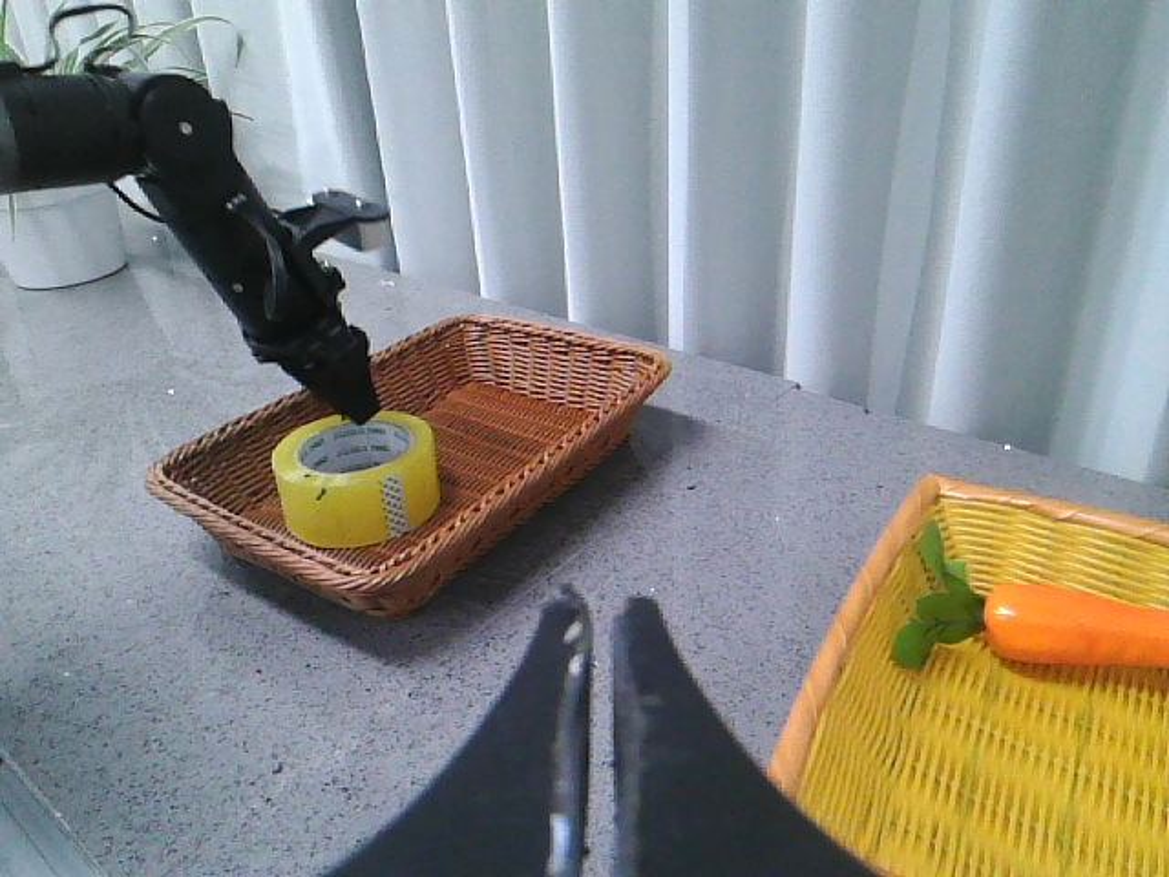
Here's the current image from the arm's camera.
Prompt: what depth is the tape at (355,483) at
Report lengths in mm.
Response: 582 mm

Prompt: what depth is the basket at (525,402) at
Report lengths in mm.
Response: 779 mm

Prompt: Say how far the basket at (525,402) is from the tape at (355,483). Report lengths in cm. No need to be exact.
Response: 23 cm

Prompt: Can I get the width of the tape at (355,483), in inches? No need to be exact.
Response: 4 in

